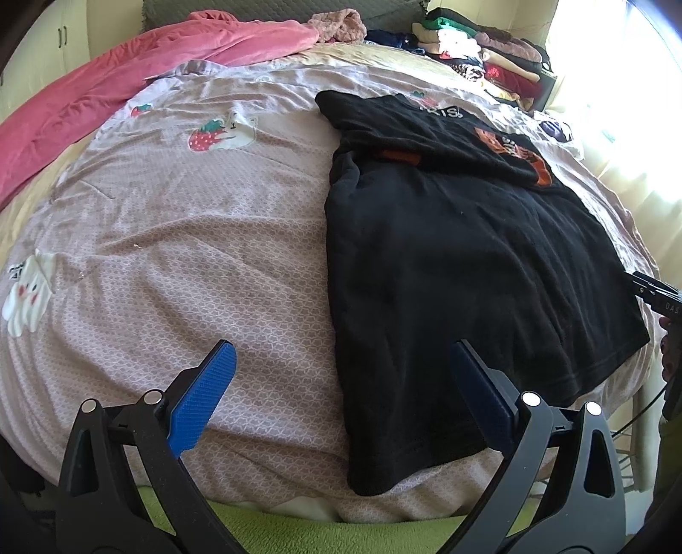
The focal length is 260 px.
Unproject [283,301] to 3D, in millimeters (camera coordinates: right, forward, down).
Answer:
(-32, 145, 17)

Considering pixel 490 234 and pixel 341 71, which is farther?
pixel 341 71

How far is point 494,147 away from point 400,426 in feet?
1.224

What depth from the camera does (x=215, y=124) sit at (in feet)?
0.869

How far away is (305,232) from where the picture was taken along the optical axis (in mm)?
167

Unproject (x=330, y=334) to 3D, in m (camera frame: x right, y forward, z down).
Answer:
(-0.005, 0.139, 0.034)

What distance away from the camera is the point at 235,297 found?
0.463 feet

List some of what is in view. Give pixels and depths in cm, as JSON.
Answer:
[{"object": "bedspread", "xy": [192, 256], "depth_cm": 15.0}]

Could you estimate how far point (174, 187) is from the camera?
196 millimetres

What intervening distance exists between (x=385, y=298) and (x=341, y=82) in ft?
1.394

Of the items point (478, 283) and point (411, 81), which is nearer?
point (478, 283)

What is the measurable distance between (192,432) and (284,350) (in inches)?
2.74

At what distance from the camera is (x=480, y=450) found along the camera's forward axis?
116 mm

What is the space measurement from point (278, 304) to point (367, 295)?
0.163 ft

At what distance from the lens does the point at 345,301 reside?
0.451 ft

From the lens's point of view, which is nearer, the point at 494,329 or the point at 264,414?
the point at 264,414

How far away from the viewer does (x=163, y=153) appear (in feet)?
0.755

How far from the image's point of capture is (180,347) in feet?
0.392
